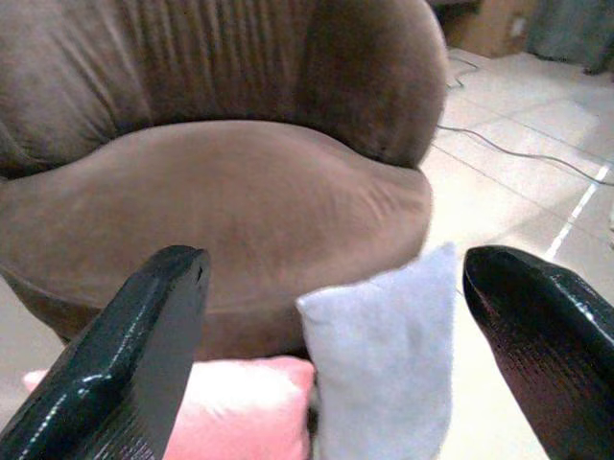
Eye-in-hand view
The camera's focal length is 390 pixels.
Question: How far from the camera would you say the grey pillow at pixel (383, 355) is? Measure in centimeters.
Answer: 49.3 cm

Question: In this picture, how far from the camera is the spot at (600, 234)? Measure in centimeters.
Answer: 117.4 cm

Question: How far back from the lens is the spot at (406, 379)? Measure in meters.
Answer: 0.513 m

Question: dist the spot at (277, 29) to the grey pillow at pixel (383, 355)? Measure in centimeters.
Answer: 65.1 cm

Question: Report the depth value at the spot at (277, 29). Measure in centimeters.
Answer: 78.4 cm

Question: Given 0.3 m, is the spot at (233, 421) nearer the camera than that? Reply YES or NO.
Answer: NO

